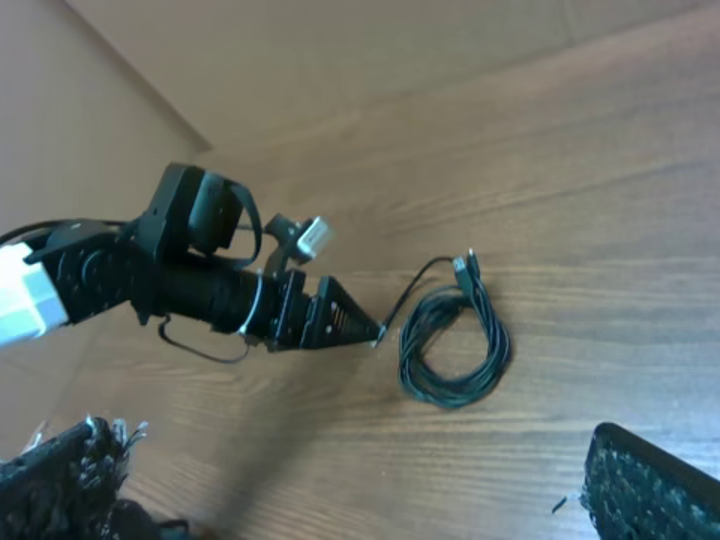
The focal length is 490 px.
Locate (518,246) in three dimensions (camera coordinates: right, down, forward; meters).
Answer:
(0.182, -0.027, 0.559)

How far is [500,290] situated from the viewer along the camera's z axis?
0.54 m

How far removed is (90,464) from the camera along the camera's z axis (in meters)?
0.08

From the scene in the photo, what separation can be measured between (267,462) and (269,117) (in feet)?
2.35

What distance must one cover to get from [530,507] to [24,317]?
41.9cm

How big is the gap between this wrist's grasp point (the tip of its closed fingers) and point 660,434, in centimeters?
39.6

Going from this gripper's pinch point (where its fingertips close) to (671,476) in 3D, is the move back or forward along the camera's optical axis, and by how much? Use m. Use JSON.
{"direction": "back", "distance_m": 0.024}

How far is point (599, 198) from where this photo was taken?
1.756 feet

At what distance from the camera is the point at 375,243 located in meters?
0.69

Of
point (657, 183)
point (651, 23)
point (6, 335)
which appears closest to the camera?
point (6, 335)

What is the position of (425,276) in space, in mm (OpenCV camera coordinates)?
(82, 8, 609)

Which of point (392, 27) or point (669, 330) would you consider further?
point (392, 27)

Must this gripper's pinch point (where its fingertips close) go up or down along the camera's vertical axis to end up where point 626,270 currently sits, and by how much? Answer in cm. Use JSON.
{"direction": "up", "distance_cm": 3.4}

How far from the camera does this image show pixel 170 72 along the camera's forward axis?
1.01 meters

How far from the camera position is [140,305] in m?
0.38

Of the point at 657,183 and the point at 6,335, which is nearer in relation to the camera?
the point at 6,335

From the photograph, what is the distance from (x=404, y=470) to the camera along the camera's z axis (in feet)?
1.61

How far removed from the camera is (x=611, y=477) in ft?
0.28

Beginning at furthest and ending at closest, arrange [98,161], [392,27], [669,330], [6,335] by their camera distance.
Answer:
[98,161]
[392,27]
[669,330]
[6,335]

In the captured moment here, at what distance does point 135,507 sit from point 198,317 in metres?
0.20

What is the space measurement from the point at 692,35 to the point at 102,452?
29.45 inches

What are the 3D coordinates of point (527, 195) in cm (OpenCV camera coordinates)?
(20.4, -9.1, 59.1)

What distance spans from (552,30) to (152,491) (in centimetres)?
85.8

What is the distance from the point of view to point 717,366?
1.293ft

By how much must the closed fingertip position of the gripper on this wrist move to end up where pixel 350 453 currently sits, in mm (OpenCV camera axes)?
(-10, 167, 438)

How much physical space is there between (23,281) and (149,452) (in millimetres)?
479

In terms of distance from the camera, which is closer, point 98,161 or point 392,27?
point 392,27
